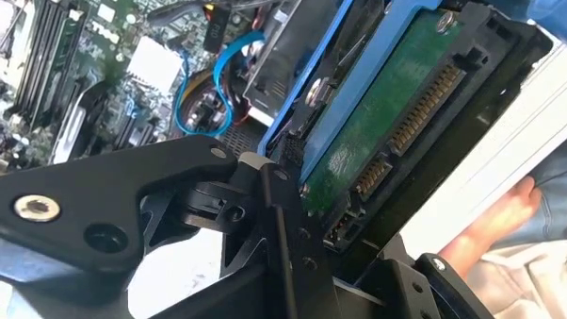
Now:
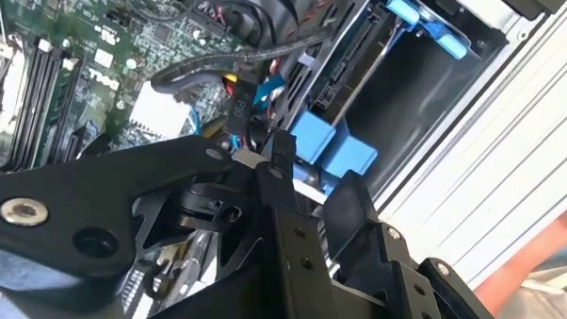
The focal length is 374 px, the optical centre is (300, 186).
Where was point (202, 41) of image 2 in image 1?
hidden
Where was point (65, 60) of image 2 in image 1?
[71, 11]
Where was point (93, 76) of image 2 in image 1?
[96, 29]
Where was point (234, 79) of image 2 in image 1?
[212, 8]
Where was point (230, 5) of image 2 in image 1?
out of view
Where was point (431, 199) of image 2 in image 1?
hidden
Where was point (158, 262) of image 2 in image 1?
hidden
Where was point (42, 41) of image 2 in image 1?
out of view
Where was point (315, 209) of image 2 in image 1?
hidden
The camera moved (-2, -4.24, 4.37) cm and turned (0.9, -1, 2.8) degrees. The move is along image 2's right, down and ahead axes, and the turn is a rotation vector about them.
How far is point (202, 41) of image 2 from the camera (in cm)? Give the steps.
In image 1: hidden, so can't triangulate
Depth by eye ~ 31.2 cm
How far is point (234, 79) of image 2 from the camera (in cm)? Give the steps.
In image 1: (212, 8)
Lens distortion: small
Corrected for the turn = (212, 8) rotated by (-0.9, 1, -2.8) degrees = (211, 20)
Disparity in y = 20 - 79 = -59 px
Pixels from centre = 20 - 186 = -166 px
Depth = (focal length * move down - pixels from centre * move ahead) / disparity = (374 * (-4.24) - (-166) * 4.37) / (-59) = (-1585.76 - (-725.42)) / (-59) = -860.34 / (-59) = 14.6 cm
